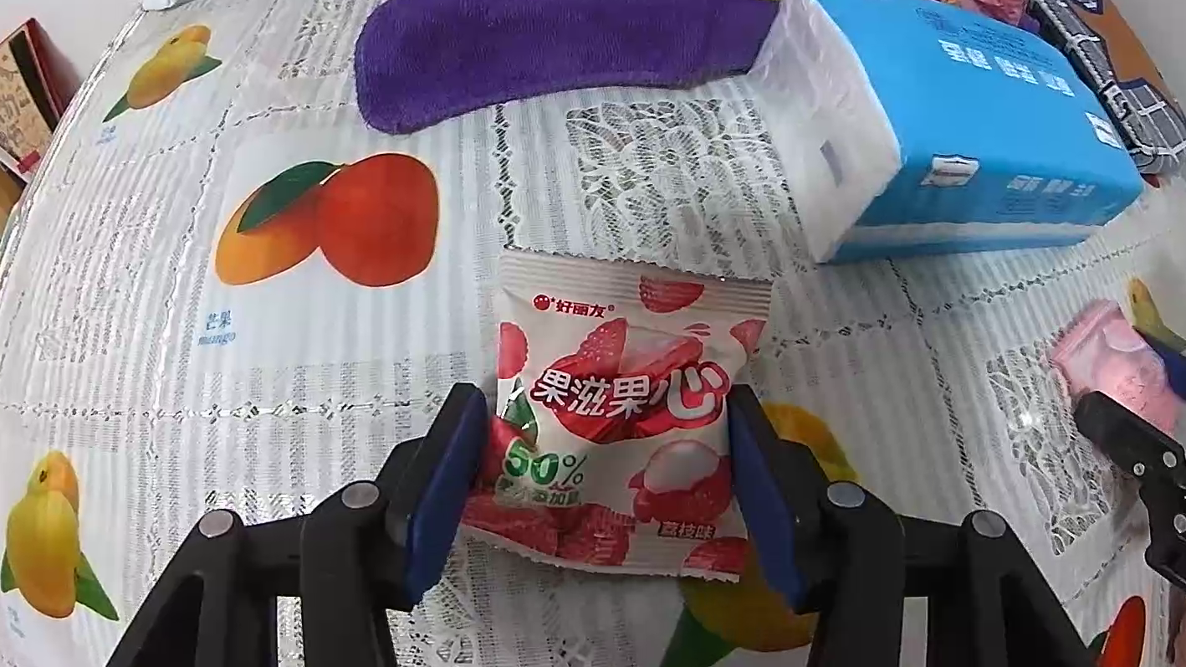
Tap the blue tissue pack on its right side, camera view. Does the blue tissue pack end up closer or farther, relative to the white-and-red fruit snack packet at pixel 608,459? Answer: Closer
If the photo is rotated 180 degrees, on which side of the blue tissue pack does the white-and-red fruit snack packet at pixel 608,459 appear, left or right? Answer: Right
